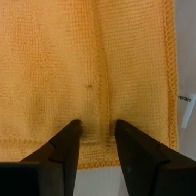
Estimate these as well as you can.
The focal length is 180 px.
What depth does the camera see the orange towel @ (94,128) at?
Answer: 10.5 cm
Find the real distance, not the image one, between the white label @ (185,108) and the orange towel @ (94,128).
Answer: 5.5 cm
Estimate depth: the white label @ (185,108).
Answer: 10.9 cm
Checking: how far is pixel (8,42) from my camera right now?
Answer: 10.0 cm
